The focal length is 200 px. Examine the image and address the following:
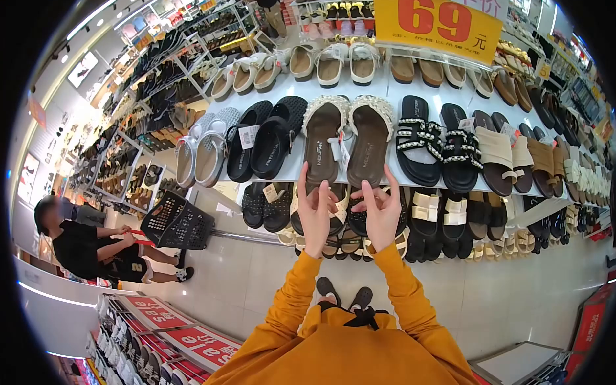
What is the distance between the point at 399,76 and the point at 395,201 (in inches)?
14.14

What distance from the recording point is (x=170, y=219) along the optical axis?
1530 millimetres

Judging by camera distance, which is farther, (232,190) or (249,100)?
(232,190)

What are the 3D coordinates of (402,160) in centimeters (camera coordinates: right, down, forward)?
(17.9, -6.3, 35.0)

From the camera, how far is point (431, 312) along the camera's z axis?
308 mm

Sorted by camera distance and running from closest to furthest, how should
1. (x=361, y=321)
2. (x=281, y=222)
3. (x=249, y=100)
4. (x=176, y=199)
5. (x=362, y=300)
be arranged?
(x=361, y=321)
(x=249, y=100)
(x=281, y=222)
(x=362, y=300)
(x=176, y=199)

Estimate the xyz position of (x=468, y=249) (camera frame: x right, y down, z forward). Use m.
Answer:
(0.804, 0.275, 0.744)

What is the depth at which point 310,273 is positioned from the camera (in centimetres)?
38.1

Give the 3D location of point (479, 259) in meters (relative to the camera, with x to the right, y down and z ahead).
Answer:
(1.294, 0.493, 1.055)

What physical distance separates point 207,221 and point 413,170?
1723 mm

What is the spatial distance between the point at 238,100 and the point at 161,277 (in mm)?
1715

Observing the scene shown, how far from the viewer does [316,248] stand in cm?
36.8

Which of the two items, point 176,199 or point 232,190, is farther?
point 176,199

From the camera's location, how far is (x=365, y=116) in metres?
0.41

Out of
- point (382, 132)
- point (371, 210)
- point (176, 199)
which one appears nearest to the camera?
point (371, 210)

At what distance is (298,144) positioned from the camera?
430 millimetres

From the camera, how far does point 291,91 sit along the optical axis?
52.6cm

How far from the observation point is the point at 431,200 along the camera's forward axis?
541 mm

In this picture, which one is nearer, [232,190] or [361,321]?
[361,321]

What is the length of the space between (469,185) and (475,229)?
36.4 cm

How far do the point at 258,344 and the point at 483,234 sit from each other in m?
0.75

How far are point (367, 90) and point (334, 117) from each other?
0.453 feet

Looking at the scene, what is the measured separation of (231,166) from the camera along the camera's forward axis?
424 millimetres
